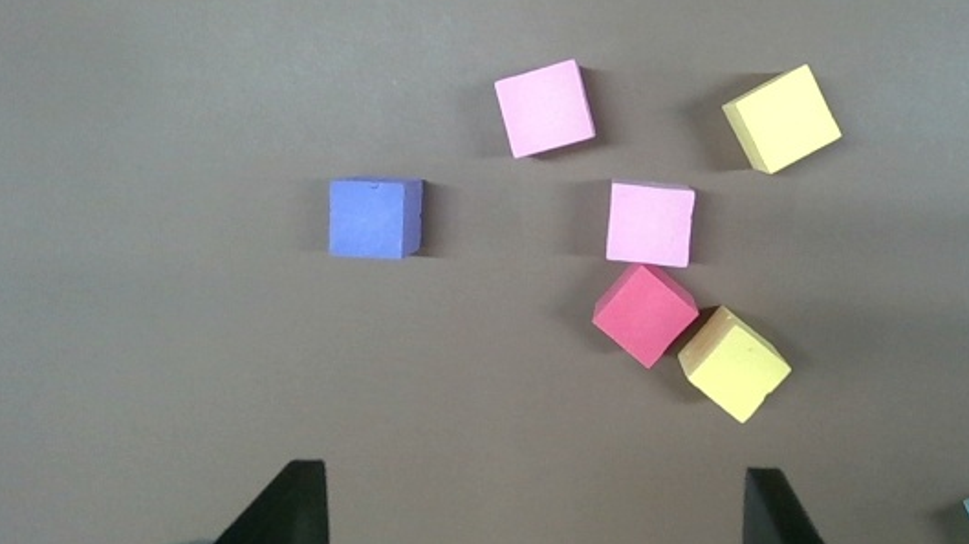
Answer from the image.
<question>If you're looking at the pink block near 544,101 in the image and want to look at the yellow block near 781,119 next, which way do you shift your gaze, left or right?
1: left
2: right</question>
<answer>2</answer>
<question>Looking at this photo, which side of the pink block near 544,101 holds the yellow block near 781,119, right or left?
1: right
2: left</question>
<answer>1</answer>
